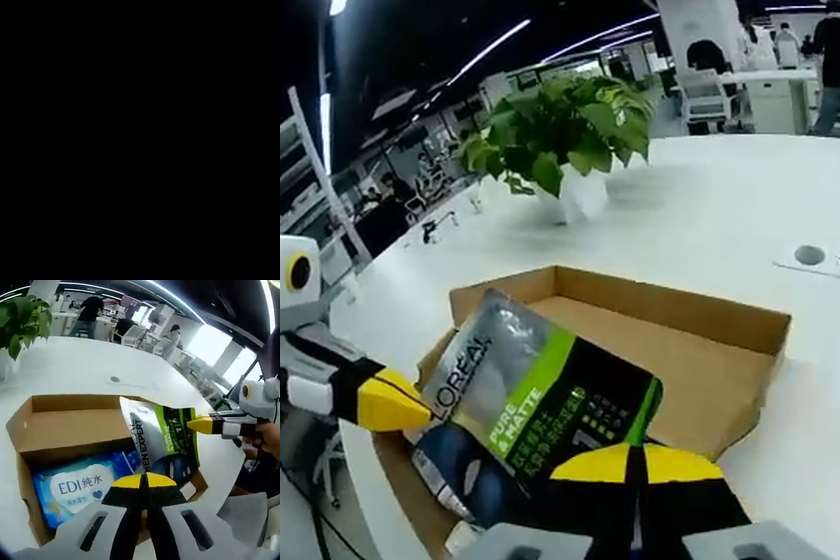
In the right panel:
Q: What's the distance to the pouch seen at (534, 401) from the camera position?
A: Roughly 6.1 inches.
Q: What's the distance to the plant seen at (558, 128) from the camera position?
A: Roughly 20.9 inches.
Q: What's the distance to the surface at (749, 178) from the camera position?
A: Roughly 21.4 inches.
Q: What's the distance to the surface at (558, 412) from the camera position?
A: Roughly 5.7 inches.
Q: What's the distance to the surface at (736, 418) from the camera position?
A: Roughly 6.4 inches.
